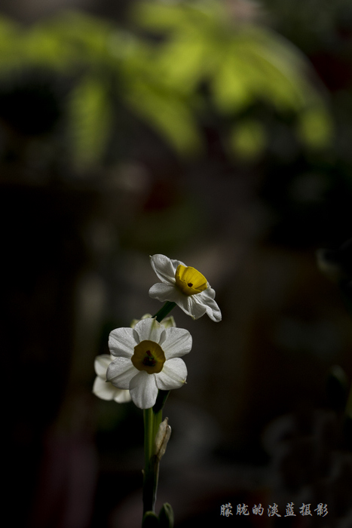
the green stem @ (151, 432) distance to camera: 11in
